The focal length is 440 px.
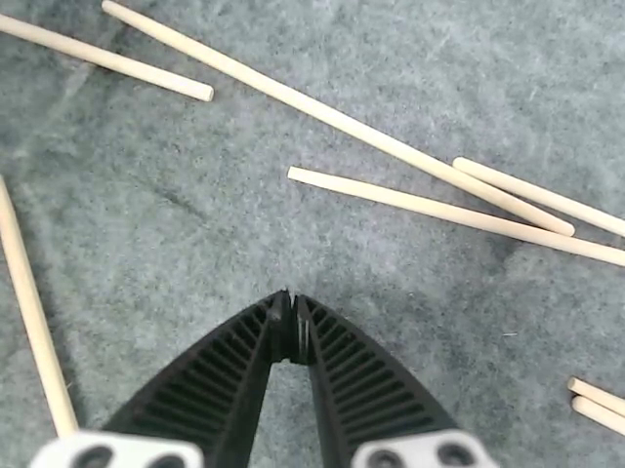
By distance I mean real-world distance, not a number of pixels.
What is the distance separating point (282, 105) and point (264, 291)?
0.233ft

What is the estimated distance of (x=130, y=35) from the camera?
17.1cm

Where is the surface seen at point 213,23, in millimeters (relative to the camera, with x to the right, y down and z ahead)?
(-38, -81, 175)

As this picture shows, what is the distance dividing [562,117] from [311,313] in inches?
5.30

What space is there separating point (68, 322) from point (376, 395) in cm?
10.8

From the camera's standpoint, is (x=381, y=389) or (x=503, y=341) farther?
(x=503, y=341)

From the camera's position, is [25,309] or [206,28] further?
[206,28]

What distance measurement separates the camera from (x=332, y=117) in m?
0.168

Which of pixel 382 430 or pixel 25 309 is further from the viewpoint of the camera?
pixel 25 309

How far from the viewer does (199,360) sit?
0.097 meters

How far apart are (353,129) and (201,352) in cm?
10.3

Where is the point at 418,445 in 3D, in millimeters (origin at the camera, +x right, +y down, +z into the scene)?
(19, 37, 76)

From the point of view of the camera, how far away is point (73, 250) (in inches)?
5.95

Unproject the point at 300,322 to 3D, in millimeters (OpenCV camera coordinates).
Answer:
(-2, 25, 119)

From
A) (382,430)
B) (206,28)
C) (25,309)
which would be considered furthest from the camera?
(206,28)

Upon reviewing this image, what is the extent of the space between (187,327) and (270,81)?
0.314 ft

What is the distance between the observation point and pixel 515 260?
0.163 meters

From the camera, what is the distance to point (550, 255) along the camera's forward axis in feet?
0.540

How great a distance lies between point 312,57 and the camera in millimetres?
175

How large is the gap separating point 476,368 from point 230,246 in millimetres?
95

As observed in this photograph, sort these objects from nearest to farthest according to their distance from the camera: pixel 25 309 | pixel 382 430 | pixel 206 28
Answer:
pixel 382 430
pixel 25 309
pixel 206 28

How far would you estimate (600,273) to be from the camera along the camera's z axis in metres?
0.165

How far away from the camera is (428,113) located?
0.174 metres
